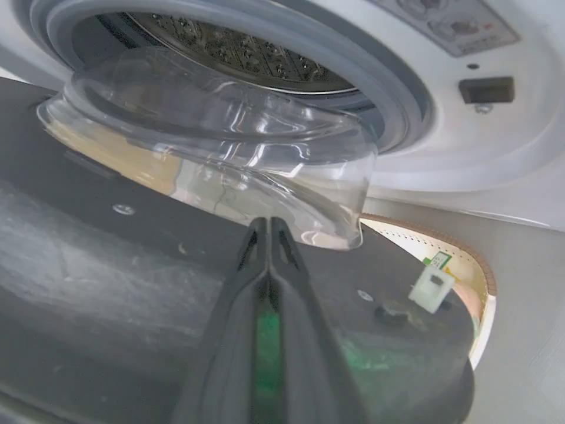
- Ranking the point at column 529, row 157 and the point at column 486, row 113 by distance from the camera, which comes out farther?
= point at column 529, row 157
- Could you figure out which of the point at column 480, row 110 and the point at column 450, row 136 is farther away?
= point at column 450, row 136
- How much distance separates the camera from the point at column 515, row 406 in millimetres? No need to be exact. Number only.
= 469
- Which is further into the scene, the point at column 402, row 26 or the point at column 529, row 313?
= point at column 529, row 313
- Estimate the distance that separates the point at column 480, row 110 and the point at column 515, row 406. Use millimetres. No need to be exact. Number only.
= 548
